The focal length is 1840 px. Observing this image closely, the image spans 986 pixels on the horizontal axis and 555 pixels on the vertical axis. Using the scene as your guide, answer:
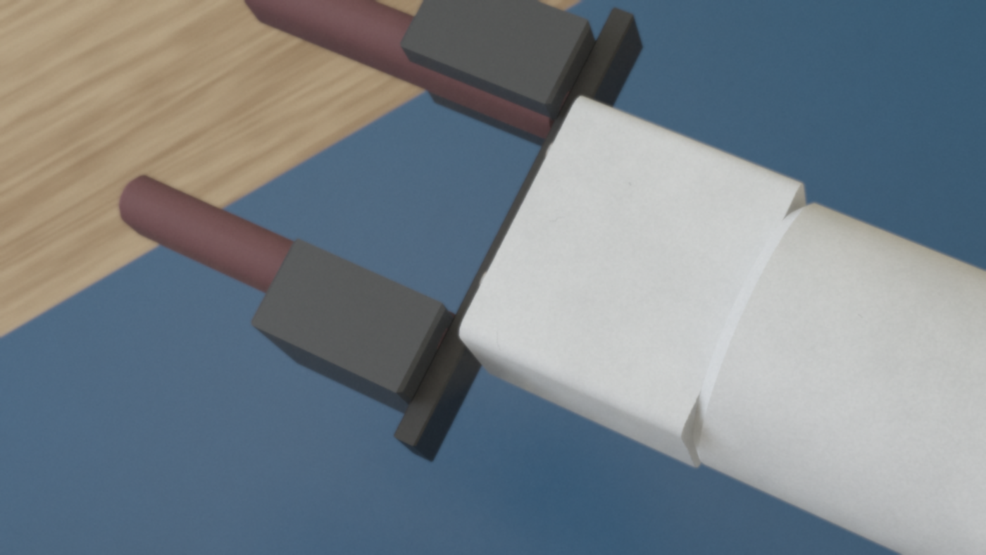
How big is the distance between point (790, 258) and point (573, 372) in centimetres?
5.3

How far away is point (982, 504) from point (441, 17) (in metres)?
0.168

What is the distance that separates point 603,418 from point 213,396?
20.0 centimetres

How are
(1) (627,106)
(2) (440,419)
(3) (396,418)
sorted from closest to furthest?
1. (2) (440,419)
2. (3) (396,418)
3. (1) (627,106)

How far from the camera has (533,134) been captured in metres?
0.451

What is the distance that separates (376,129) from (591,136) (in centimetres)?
21.7

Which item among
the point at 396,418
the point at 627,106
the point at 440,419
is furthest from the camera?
the point at 627,106

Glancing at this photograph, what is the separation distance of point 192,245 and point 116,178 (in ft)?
3.946

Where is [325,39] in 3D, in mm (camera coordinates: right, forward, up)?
(-42, 460, 59)

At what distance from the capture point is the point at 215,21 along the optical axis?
1.679 meters

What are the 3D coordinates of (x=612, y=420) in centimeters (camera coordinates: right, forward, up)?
(2.7, 42.1, -3.3)

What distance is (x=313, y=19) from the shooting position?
0.454 meters

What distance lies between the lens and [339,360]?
417 millimetres

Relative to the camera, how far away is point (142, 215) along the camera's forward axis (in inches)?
17.58

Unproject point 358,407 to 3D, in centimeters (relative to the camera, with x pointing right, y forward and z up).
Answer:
(-4.3, 58.4, -4.1)

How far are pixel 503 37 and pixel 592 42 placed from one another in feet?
0.070

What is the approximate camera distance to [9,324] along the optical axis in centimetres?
156.0

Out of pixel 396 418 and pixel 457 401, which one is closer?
pixel 457 401

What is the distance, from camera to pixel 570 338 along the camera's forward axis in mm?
406

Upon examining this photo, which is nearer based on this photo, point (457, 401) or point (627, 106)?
point (457, 401)

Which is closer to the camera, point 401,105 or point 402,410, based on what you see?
point 402,410

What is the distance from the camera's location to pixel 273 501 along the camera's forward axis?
0.572 metres

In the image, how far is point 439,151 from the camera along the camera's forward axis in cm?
62.1
